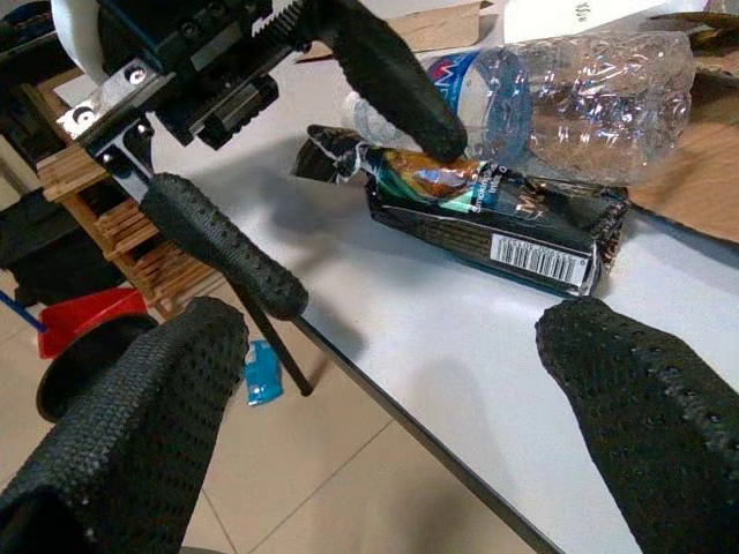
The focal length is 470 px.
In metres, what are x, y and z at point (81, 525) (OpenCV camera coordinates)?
(-0.032, 0.029, 0.052)

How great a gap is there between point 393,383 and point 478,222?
0.06 metres

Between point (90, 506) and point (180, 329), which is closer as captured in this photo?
point (90, 506)

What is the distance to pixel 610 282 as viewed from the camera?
152 millimetres

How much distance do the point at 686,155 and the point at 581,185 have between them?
0.05 meters

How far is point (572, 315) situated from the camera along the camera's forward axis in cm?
8.9

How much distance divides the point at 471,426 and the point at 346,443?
0.83 m

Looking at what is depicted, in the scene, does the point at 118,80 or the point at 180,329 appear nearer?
the point at 180,329

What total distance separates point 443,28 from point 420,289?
0.820 feet

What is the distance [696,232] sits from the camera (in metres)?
0.15

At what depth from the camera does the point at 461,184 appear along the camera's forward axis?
166 millimetres

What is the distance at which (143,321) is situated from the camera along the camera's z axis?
96.8 centimetres

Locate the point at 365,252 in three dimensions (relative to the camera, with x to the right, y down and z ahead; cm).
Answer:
(0.0, -0.7, 19.6)

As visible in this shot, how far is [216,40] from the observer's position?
0.472 ft

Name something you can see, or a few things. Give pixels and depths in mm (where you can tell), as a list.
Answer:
- crushed clear bottle [576,85]
- dark snack wrapper [492,208]: 160 mm

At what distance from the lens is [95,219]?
1127mm

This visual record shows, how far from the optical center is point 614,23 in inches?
9.25

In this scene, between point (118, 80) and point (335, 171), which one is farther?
point (335, 171)
